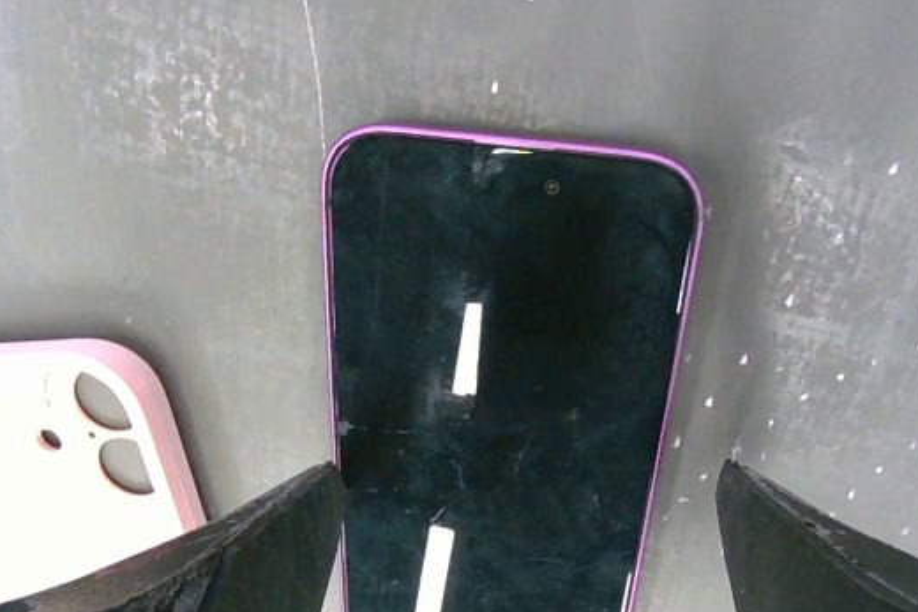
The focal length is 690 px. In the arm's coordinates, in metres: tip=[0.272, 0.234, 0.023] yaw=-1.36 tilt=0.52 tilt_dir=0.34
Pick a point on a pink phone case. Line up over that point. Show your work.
Pink phone case: at (466, 136)
Going straight down, the gripper lands at: (530, 475)
Gap right in the image ≈ -0.012 m
Gap up in the image ≈ 0.070 m
Image right, in the arm's axes = (cos(yaw), sin(yaw)) = (cos(-1.36), sin(-1.36)) = (0.209, -0.978)
Image up, in the arm's axes = (-sin(yaw), cos(yaw)) = (0.978, 0.209)
Move = gap right × image right + gap up × image up = -0.012 × (0.209, -0.978) + 0.070 × (0.978, 0.209) = (0.066, 0.026) m
New position = tip + move = (0.272, 0.234) + (0.066, 0.026) = (0.338, 0.260) m
Distance to move = √(0.066² + 0.026²) = 0.071 m
Lined up before moving (within 0.02 m)? 0.071 ≥ 0.02, so no
